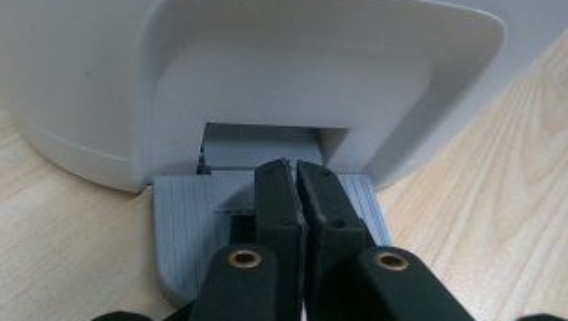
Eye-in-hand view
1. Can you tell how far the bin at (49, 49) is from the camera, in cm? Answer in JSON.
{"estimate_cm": 7.4}
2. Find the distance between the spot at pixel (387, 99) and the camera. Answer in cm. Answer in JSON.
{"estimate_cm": 10.7}
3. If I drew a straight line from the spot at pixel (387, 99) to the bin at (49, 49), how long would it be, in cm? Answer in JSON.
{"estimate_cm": 7.9}
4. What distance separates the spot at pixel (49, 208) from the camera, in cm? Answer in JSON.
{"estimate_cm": 10.9}
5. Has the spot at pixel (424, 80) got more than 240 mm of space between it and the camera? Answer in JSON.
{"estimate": false}
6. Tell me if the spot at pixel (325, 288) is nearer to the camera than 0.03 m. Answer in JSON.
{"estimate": false}
